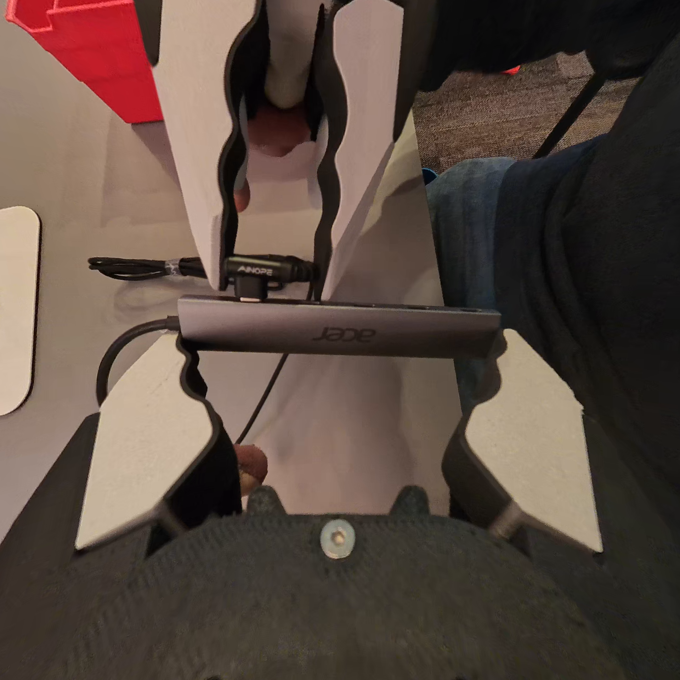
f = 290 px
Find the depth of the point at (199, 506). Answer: roughly 2.6 inches
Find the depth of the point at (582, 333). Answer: roughly 8.5 inches
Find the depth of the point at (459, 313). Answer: roughly 4.3 inches
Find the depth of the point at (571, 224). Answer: roughly 9.1 inches
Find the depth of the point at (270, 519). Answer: roughly 2.0 inches
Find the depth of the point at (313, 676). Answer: roughly 1.4 inches
